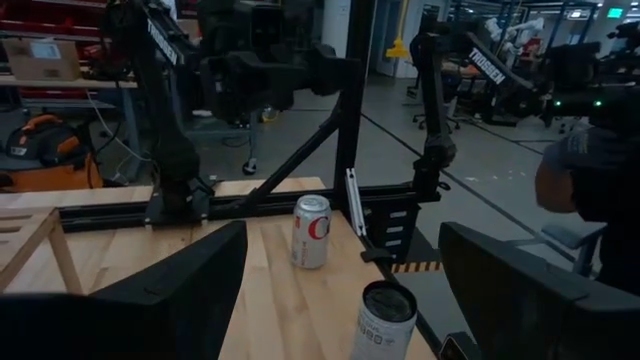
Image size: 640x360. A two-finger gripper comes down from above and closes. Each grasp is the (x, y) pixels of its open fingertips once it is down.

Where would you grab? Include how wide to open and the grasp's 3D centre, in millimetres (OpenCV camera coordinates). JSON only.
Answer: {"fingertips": [[288, 216], [336, 220]], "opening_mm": 83, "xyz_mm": [-17, 61, 558]}

